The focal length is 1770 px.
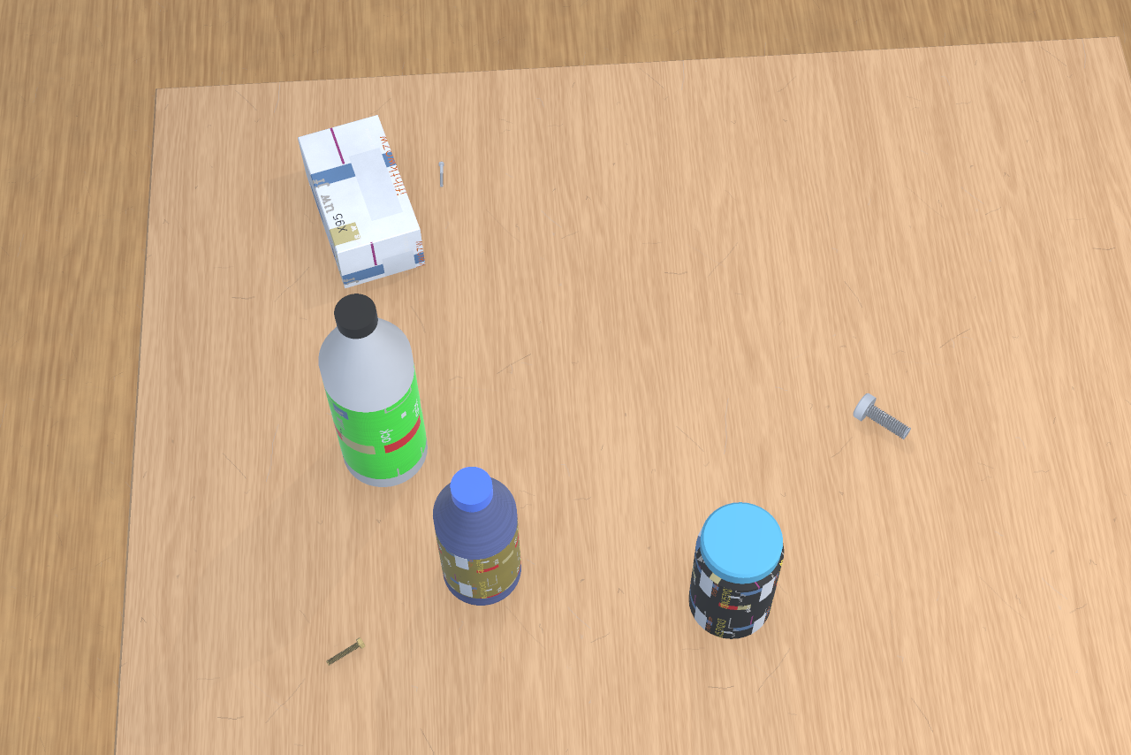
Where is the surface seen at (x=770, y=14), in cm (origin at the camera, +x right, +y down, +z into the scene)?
(32.4, -57.4, 280.4)

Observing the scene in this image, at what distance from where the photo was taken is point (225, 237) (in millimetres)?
1550

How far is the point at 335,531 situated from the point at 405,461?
0.081m

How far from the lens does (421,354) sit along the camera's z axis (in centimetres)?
149.1

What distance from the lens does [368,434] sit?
1350 millimetres

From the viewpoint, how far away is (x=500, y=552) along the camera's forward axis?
51.39 inches

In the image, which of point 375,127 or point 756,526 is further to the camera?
point 375,127

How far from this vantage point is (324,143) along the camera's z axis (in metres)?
1.527

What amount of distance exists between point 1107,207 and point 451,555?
67.5 centimetres

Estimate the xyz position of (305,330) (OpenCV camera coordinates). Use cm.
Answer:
(-22.1, -4.0, 150.4)

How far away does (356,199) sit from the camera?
149.9 cm

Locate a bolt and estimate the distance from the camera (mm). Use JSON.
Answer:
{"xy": [346, 651], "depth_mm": 1359}

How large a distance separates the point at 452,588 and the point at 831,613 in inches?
11.59

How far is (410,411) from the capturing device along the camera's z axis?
4.440 ft

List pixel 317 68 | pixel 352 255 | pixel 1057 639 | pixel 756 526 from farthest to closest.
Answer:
pixel 317 68
pixel 352 255
pixel 1057 639
pixel 756 526

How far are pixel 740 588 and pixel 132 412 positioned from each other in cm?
140.5

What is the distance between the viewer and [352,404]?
1.309 metres

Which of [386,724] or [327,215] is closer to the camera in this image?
[386,724]
